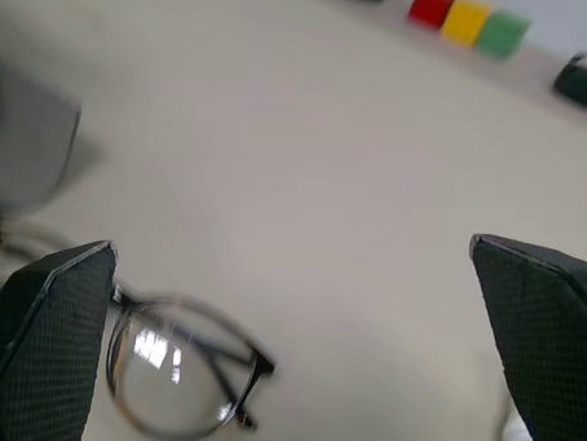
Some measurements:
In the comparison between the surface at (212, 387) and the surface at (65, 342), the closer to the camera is the surface at (65, 342).
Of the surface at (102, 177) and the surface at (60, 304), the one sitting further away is the surface at (102, 177).
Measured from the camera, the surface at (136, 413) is eighteen centimetres away.
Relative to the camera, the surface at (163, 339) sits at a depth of twenty centimetres.
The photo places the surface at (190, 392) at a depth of nineteen centimetres.
